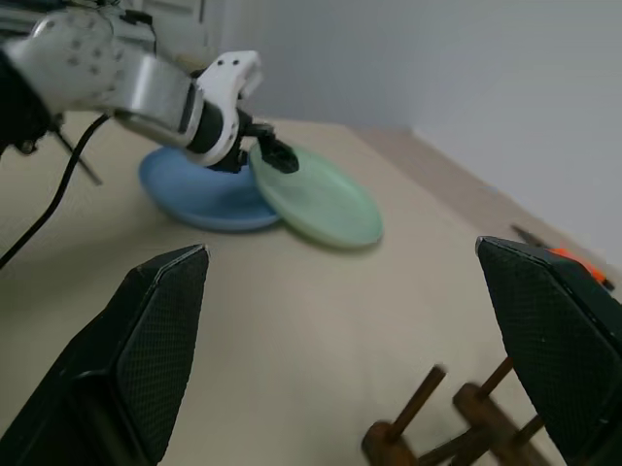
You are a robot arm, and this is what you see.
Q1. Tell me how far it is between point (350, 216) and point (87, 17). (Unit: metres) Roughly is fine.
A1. About 0.35 m, straight-line.

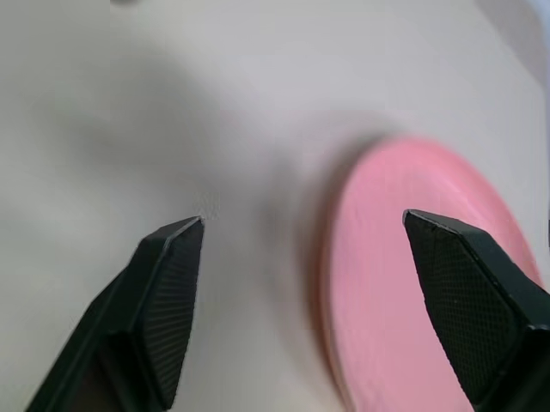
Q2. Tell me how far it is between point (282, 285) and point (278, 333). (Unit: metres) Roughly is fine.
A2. About 0.02 m, straight-line.

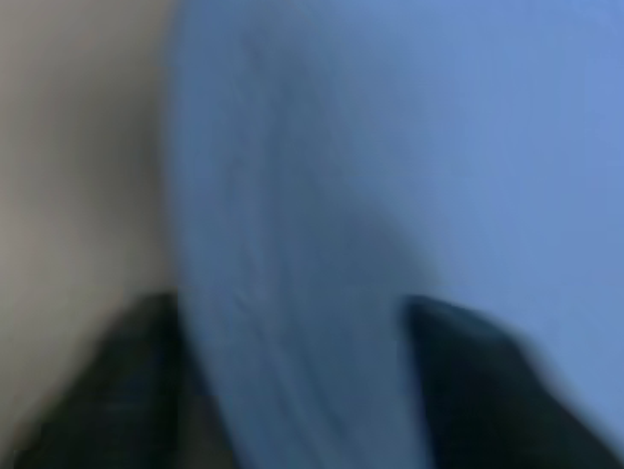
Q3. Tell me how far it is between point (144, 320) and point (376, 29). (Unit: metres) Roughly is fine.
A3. About 0.08 m, straight-line.

